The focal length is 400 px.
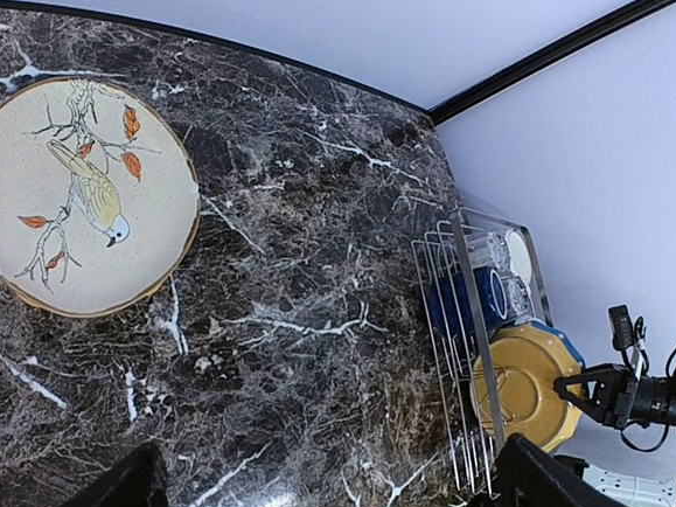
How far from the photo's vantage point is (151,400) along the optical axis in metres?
0.28

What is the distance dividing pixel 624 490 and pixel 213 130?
0.78 metres

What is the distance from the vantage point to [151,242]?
0.966ft

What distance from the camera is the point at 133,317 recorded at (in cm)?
29.0

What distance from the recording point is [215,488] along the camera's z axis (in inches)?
11.30

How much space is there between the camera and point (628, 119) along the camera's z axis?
1.974 feet

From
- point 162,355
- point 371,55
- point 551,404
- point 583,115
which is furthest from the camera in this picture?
point 583,115

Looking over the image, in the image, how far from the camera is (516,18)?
571mm

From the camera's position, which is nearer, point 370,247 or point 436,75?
point 370,247

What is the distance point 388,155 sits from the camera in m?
0.63

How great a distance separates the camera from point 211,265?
35.6cm

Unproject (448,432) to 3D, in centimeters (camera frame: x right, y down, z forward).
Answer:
(16.4, 26.1, 53.3)

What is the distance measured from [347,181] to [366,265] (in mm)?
118

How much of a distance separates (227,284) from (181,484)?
0.605 ft

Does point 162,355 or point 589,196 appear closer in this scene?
point 162,355

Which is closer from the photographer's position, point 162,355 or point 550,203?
point 162,355

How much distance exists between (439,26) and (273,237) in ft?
1.48

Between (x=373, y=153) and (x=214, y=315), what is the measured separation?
375 mm

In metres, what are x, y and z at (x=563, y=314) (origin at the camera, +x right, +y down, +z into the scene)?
(0.457, 0.123, 0.719)

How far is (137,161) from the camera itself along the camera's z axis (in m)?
0.31

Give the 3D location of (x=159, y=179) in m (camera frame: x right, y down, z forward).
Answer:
(-0.153, -0.064, 0.318)

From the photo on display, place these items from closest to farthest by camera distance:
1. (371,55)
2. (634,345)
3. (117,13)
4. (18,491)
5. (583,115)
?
(18,491), (117,13), (634,345), (371,55), (583,115)

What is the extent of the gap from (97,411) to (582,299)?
0.80 metres
